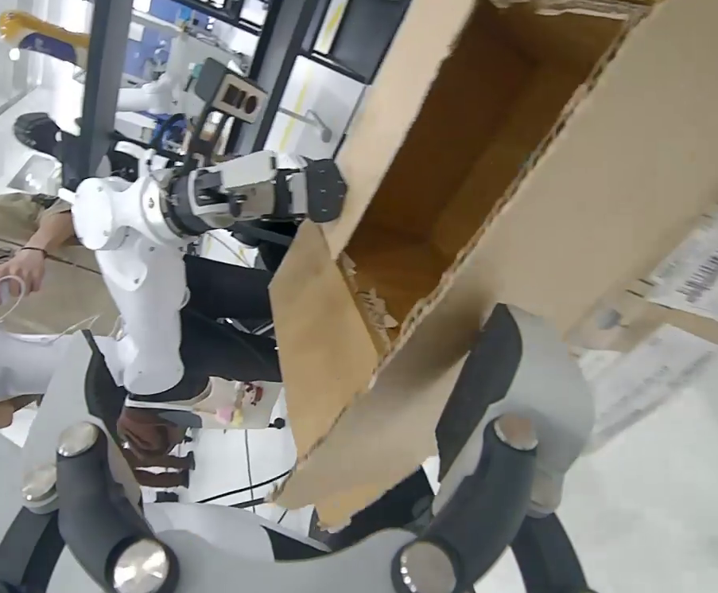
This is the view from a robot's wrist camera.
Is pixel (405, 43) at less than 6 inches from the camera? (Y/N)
N
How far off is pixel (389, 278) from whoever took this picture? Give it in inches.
15.2 inches or so.
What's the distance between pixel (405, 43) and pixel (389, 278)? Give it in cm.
roughly 20.8 centimeters
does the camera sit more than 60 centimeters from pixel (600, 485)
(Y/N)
N
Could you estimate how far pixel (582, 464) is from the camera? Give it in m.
Around 0.318 meters.
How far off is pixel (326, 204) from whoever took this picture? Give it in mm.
About 370 millimeters.
